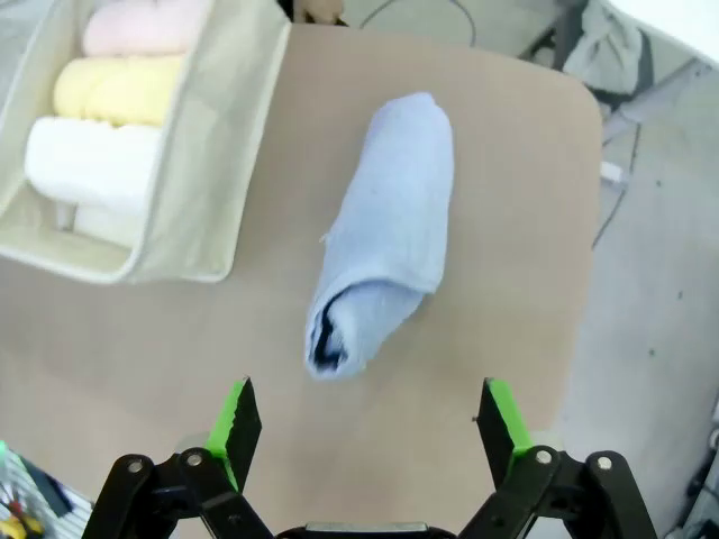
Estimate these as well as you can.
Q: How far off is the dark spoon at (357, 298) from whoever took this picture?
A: not visible
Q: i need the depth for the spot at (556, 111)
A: 34.1 cm
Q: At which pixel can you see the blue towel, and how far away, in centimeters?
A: (382, 230), 20.4 cm
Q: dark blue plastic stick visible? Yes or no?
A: no
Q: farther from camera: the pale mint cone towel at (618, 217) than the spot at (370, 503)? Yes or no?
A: not in view
